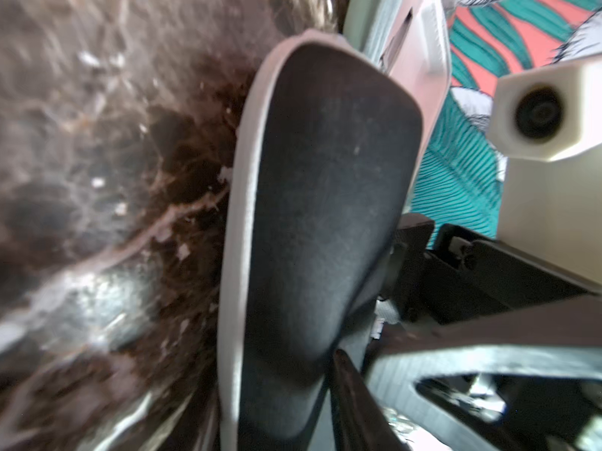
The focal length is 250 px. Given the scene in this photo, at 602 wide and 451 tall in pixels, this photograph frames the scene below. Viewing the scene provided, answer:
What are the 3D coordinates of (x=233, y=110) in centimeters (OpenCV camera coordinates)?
(-2.1, -3.2, 7.3)

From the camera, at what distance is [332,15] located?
11.1 cm

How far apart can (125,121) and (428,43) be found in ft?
0.936

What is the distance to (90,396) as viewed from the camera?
55 mm

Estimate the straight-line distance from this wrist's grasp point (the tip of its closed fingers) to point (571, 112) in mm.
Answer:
136

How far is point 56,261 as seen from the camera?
0.143 feet

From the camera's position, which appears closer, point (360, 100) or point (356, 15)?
point (360, 100)

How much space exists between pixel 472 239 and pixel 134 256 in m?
0.157

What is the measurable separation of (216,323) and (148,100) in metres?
0.071

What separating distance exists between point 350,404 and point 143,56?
9.0cm

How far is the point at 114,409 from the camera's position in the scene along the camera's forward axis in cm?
6.2

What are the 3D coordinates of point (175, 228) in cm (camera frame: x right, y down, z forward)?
(-3.4, 0.1, 6.5)

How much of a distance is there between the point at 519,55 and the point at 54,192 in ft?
2.382

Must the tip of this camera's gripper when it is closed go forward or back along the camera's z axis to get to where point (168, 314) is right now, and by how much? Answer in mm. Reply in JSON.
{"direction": "back", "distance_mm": 26}

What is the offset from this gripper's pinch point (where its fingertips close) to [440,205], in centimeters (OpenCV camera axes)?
(32.9, -9.4, 53.3)

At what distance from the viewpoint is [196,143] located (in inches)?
2.56

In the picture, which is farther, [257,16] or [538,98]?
[538,98]

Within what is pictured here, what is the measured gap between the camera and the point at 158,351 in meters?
0.070

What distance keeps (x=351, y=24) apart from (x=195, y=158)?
0.322 feet

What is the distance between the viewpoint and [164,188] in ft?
0.196

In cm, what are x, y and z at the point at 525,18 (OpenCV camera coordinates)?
(41.0, -36.0, 50.7)

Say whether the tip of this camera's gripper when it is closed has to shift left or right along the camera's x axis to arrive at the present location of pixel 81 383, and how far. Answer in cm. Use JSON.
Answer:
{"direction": "left", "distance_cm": 3.9}

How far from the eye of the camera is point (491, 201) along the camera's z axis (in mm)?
589

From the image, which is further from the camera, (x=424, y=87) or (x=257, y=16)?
(x=424, y=87)

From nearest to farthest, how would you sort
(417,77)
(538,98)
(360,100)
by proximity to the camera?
(360,100) < (538,98) < (417,77)

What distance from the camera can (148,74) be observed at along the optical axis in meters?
0.050

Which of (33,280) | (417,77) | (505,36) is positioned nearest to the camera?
(33,280)
